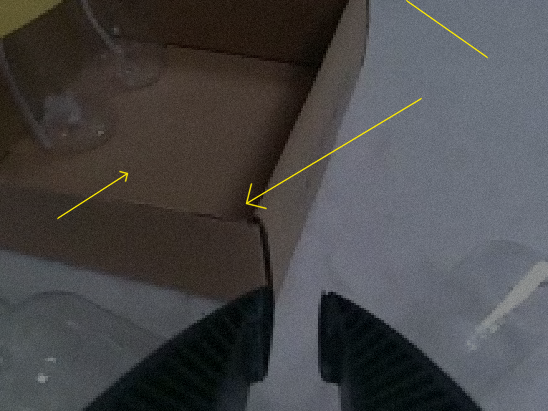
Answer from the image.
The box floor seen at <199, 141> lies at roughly 29 centimetres from the camera.
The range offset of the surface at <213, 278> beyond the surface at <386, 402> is 12 centimetres.
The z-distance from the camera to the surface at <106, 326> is 22 centimetres.
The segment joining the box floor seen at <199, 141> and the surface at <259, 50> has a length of 7 centimetres.
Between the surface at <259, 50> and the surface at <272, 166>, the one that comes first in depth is the surface at <272, 166>.
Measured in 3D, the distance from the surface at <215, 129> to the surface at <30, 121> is 9 centimetres.
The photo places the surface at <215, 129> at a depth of 29 centimetres.
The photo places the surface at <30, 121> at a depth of 30 centimetres.
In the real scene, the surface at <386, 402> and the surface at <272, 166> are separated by 19 centimetres, point to point.
